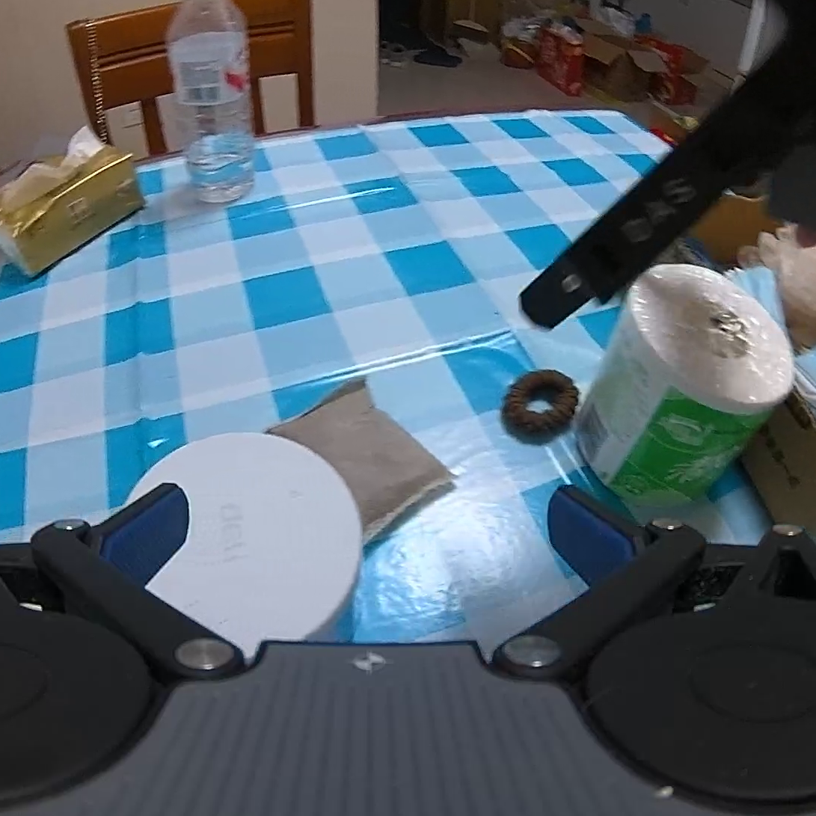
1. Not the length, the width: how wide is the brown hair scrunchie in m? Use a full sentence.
The real-world width of the brown hair scrunchie is close to 0.043 metres.
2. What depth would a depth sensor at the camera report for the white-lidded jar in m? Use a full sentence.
The range from the camera to the white-lidded jar is 0.203 metres.
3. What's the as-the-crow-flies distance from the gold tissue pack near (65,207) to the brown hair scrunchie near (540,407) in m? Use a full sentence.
The gold tissue pack and the brown hair scrunchie sit about 0.408 metres from each other.
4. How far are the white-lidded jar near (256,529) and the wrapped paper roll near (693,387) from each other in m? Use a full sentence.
distance from the white-lidded jar to the wrapped paper roll is roughly 0.193 metres
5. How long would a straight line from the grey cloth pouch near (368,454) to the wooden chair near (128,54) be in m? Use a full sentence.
The straight-line distance between the grey cloth pouch and the wooden chair is 0.768 metres.
